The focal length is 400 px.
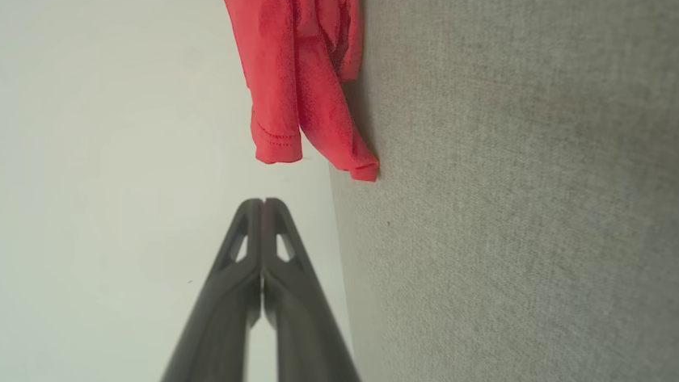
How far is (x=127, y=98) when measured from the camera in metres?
0.472

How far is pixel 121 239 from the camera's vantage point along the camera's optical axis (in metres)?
0.577

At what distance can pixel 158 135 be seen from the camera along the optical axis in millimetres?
508

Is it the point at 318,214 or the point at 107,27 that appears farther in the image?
the point at 318,214

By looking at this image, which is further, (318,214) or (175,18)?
(318,214)

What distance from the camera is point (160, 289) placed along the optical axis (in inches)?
25.31

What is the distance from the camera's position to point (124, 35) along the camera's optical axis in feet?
1.414

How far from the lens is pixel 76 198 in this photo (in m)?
0.522

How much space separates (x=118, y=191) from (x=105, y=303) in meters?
0.223

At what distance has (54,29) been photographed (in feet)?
1.330

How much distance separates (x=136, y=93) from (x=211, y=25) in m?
0.131

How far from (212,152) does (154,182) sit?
97 mm

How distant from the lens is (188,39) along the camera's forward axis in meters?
0.456

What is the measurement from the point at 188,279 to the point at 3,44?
430 millimetres

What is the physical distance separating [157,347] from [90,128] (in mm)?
434

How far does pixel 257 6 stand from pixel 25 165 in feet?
1.439

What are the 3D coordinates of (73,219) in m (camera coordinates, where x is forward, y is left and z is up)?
(0.538, 0.392, -0.044)

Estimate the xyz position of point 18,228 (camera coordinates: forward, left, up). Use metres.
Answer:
(0.521, 0.473, -0.059)

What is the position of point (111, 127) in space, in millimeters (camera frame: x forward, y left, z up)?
(484, 301, 84)

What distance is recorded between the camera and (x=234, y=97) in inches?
20.11
